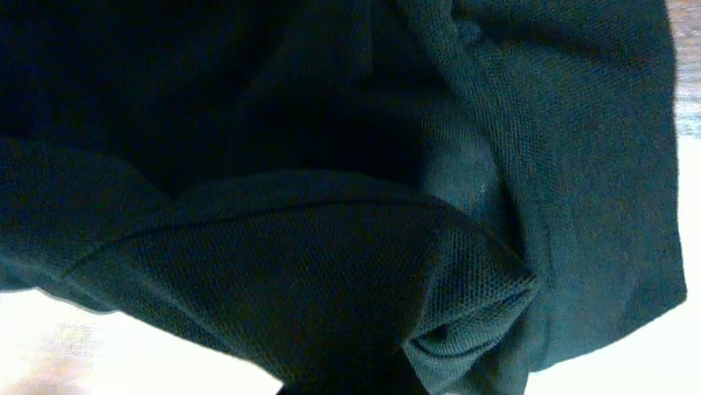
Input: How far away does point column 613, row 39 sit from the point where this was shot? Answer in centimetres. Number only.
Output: 11.1
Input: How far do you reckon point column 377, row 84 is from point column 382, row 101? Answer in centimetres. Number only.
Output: 0.6
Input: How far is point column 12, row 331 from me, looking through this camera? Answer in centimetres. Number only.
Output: 28.0
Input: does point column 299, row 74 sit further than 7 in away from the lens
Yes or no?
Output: No
